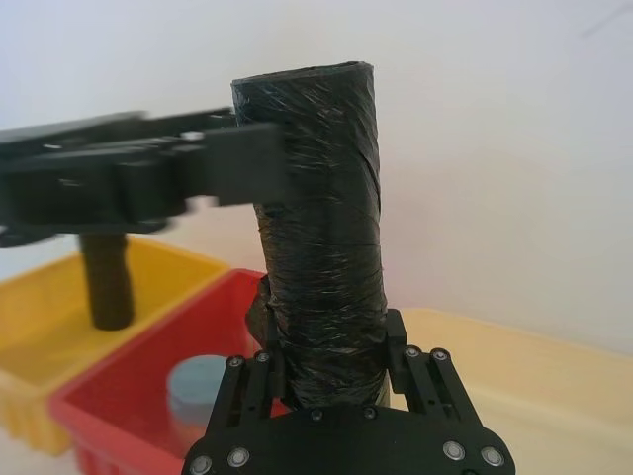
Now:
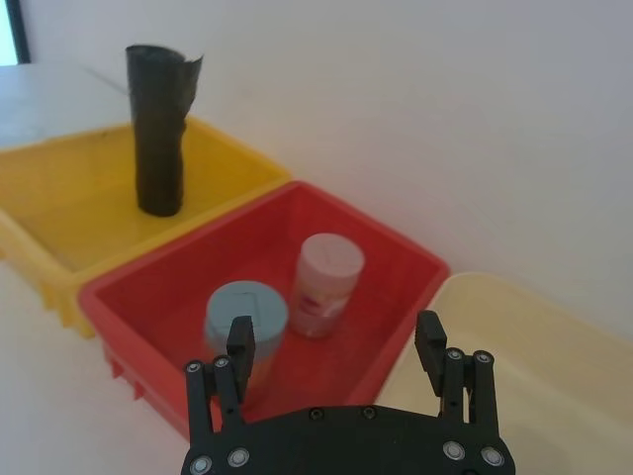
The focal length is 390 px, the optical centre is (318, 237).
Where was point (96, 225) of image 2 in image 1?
[52, 349]
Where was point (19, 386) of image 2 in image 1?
out of view
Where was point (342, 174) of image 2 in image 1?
hidden
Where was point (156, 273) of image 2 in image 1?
[121, 372]
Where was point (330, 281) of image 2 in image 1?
hidden
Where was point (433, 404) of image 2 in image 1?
hidden
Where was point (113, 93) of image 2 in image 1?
hidden
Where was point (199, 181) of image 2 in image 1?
[149, 288]
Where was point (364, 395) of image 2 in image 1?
hidden
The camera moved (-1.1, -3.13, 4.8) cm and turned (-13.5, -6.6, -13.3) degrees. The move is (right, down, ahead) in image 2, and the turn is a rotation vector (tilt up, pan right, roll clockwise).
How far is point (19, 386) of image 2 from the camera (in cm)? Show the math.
In image 1: out of view, so can't triangulate
Depth by eye ~ 26.9 cm
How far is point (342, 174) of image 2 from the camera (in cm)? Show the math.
In image 1: hidden, so can't triangulate
Depth by eye ~ 46.2 cm
